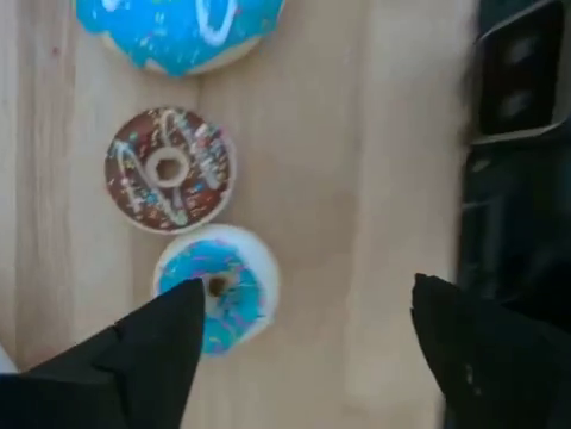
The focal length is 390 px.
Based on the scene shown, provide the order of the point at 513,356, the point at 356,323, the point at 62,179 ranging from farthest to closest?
the point at 356,323 > the point at 62,179 > the point at 513,356

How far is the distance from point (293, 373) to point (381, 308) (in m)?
0.049

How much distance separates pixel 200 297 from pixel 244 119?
8.8cm

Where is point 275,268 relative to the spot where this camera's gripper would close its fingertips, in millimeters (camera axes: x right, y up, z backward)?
(-10, -2, -51)

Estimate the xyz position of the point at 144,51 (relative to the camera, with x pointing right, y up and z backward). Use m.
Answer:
(-0.048, 0.056, -0.130)

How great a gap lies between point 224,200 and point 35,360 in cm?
10.6

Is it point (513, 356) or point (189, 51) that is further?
point (189, 51)

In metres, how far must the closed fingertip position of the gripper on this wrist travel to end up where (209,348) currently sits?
0.056

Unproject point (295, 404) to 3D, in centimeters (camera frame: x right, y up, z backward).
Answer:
(0.4, -8.5, -17.2)

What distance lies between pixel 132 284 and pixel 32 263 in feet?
0.136

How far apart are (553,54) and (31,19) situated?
18.8 cm

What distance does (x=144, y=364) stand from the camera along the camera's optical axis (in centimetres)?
6.6

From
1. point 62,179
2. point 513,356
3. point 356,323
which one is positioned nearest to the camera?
point 513,356

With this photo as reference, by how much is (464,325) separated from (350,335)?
0.096 m

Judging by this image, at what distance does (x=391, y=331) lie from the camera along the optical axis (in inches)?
6.91

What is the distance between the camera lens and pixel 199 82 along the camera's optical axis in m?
0.158

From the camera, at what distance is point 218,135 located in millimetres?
144

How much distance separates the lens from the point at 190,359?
0.296 feet

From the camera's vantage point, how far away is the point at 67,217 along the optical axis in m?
0.154

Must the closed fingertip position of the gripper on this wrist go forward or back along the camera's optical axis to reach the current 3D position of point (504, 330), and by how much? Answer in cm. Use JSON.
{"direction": "back", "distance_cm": 3.7}

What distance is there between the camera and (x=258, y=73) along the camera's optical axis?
161 mm

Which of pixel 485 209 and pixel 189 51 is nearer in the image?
pixel 189 51

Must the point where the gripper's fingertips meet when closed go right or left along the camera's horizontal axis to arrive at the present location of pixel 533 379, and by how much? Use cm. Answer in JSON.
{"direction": "right", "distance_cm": 3.6}

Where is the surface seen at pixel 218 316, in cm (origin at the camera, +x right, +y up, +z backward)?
(-2.6, -3.9, -14.6)

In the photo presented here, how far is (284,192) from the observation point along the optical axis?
6.51 inches

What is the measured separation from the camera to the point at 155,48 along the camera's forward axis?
0.423 ft

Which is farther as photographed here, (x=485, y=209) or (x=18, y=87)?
(x=485, y=209)
